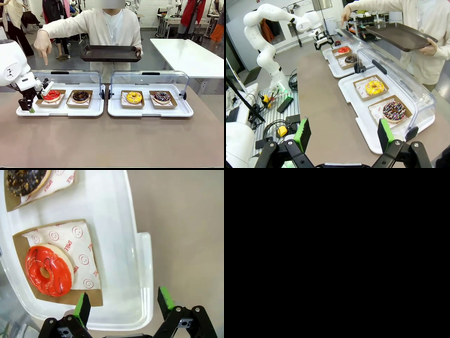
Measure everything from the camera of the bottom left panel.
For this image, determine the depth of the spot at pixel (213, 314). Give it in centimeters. It's roughly 20.9 cm from the lens.
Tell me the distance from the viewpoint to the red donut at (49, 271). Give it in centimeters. 17.0 cm from the camera.
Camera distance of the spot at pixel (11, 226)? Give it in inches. The spot at pixel (11, 226) sits about 7.6 in away.
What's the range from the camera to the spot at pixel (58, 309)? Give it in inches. I'd estimate 9.8 in.
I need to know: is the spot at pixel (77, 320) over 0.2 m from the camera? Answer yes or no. no
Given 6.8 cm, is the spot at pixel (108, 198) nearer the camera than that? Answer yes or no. no
